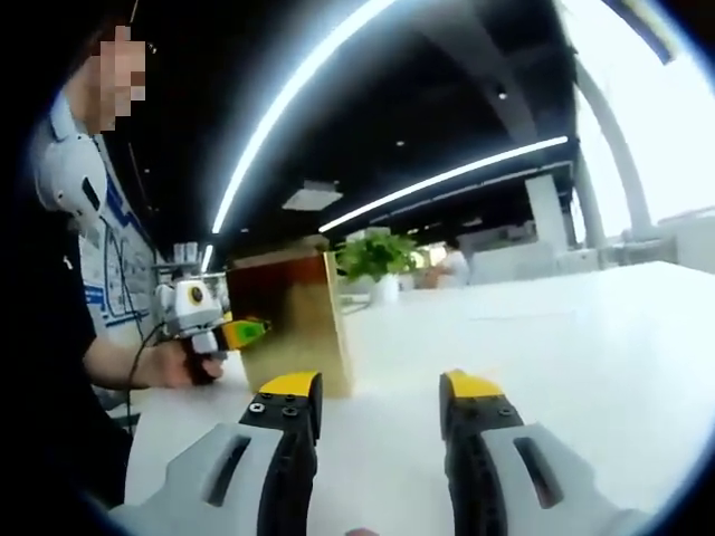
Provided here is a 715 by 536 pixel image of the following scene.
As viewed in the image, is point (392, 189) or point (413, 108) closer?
point (413, 108)

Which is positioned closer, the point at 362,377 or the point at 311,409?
the point at 311,409

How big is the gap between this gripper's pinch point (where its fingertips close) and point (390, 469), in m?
0.074

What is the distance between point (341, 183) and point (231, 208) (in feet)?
7.459

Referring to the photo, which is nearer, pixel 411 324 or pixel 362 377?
pixel 362 377

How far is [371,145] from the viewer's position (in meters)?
3.126

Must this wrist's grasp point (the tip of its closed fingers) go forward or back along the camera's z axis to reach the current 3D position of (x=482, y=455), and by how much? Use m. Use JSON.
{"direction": "back", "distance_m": 0.080}

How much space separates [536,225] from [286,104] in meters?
5.120

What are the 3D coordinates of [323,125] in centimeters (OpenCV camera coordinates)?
(-65.3, -180.9, 255.1)

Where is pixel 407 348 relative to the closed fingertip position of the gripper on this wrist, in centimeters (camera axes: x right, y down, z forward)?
(4.1, 7.6, 24.5)

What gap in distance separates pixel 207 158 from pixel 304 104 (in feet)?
5.281

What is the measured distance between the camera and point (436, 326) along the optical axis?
0.488m

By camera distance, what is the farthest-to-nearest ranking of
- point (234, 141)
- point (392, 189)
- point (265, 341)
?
1. point (392, 189)
2. point (234, 141)
3. point (265, 341)

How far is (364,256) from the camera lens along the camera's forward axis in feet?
3.148

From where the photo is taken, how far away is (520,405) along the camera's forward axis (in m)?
0.145

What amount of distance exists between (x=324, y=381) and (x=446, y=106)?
324.8 cm

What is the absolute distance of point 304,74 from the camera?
1.384 meters

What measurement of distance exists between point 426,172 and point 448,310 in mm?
3924

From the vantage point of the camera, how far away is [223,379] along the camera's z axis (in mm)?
279

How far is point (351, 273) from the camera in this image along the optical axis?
3.225 feet

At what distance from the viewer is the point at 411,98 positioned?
2270 millimetres

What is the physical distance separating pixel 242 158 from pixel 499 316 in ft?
10.028

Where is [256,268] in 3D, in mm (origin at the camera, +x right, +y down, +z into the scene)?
(-115, -1, 211)

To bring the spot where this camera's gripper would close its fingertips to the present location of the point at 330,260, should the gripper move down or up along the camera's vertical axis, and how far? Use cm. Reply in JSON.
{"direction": "up", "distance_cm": 6.3}

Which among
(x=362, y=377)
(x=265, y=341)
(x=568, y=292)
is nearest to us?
(x=265, y=341)

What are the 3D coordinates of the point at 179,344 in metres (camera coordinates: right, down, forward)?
(-0.247, 0.095, 0.212)

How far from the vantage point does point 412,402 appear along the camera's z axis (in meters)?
0.199
